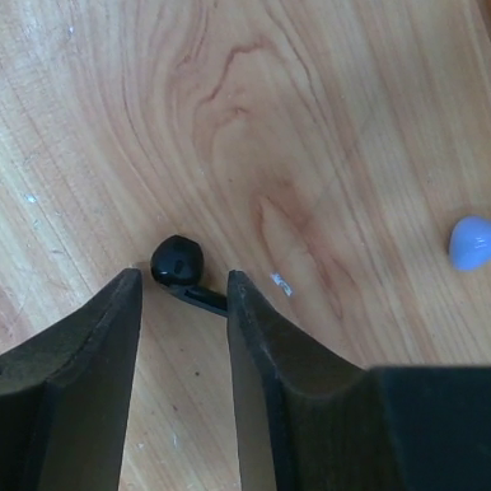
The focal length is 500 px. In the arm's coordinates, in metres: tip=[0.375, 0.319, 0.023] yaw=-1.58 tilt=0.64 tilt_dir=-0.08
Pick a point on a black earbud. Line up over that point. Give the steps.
Black earbud: pixel (176, 265)
Where the gripper would land: (183, 283)
Error right in the picture ~ -0.002 m
Error up in the picture ~ 0.006 m
Picture right, in the arm's axes = (cos(yaw), sin(yaw)) = (cos(-1.58), sin(-1.58)) = (-0.009, -1.000)
Picture up, in the arm's axes = (-sin(yaw), cos(yaw)) = (1.000, -0.009)
Move = error right * picture right + error up * picture up = -0.002 * (-0.009, -1.000) + 0.006 * (1.000, -0.009) = (0.006, 0.002) m
Target = tip + move = (0.375, 0.319) + (0.006, 0.002) = (0.381, 0.321) m
Distance to move = sqrt(0.006**2 + 0.002**2) = 0.006 m
Lined up before moving (within 0.02 m)? 0.006 < 0.02, so yes
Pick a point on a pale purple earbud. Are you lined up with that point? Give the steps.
Pale purple earbud: pixel (481, 239)
Where the gripper would land: (183, 283)
Error right in the picture ~ 0.086 m
Error up in the picture ~ 0.015 m
Picture right, in the arm's axes = (cos(yaw), sin(yaw)) = (cos(-1.58), sin(-1.58)) = (-0.009, -1.000)
Picture up, in the arm's axes = (-sin(yaw), cos(yaw)) = (1.000, -0.009)
Move = error right * picture right + error up * picture up = 0.086 * (-0.009, -1.000) + 0.015 * (1.000, -0.009) = (0.014, -0.086) m
Target = tip + move = (0.375, 0.319) + (0.014, -0.086) = (0.389, 0.233) m
Distance to move = sqrt(0.014**2 + (-0.086)**2) = 0.087 m
Lined up (within 0.02 m)? 0.087 >= 0.02, so no
